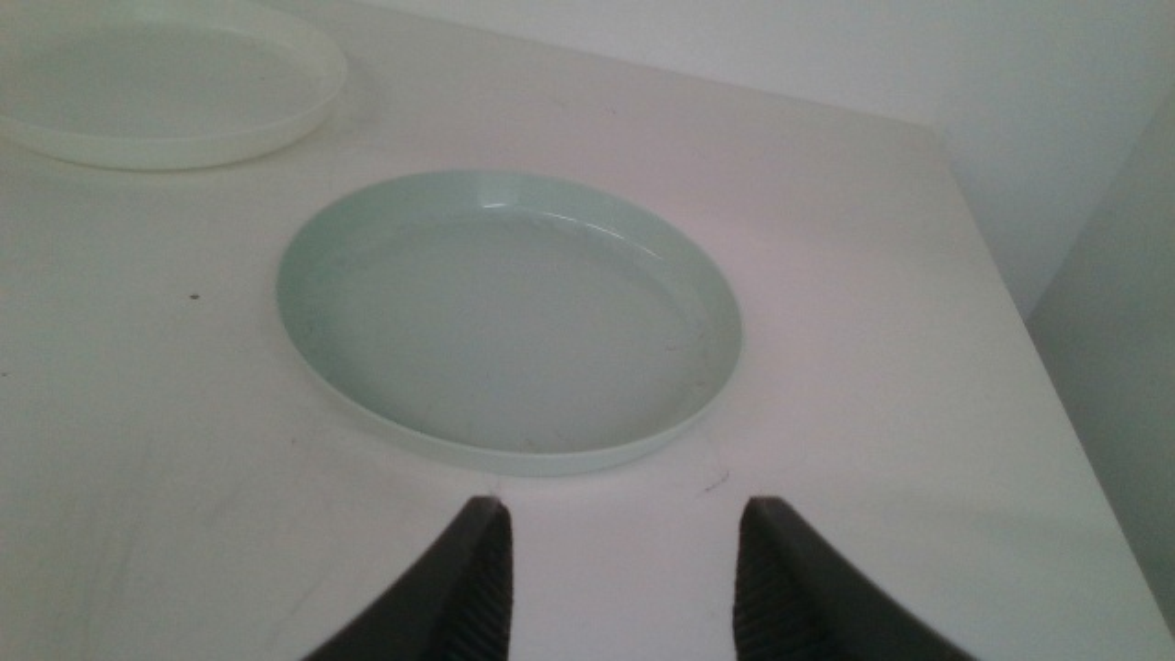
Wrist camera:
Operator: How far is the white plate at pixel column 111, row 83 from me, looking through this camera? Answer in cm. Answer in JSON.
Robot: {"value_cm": 43.6}
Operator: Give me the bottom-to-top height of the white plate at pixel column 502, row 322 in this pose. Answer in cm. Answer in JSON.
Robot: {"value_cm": 1.6}
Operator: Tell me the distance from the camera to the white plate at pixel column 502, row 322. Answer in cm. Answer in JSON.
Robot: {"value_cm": 34.7}
